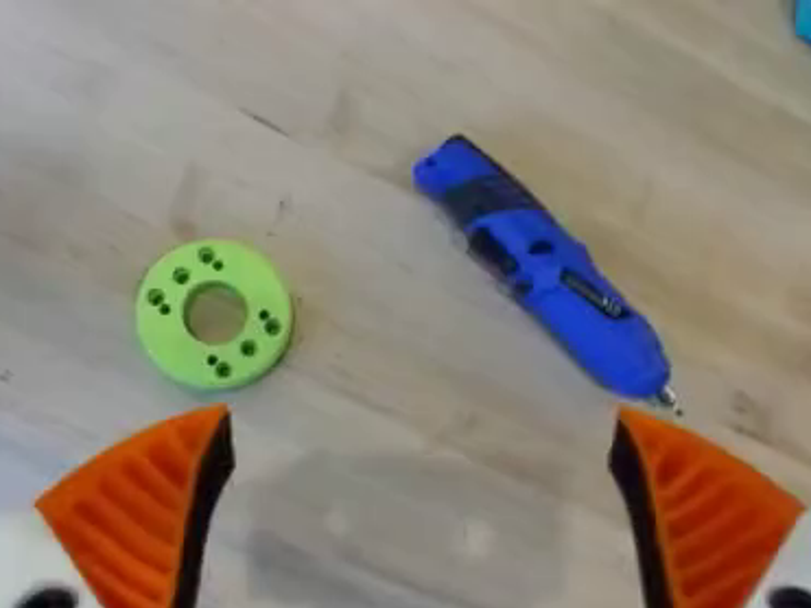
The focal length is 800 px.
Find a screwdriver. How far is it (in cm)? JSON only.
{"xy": [541, 270], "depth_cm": 49.0}
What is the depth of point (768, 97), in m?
0.576
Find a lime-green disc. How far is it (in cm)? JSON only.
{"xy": [215, 311], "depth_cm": 49.3}
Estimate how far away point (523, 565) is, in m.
0.516
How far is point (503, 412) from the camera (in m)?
0.523
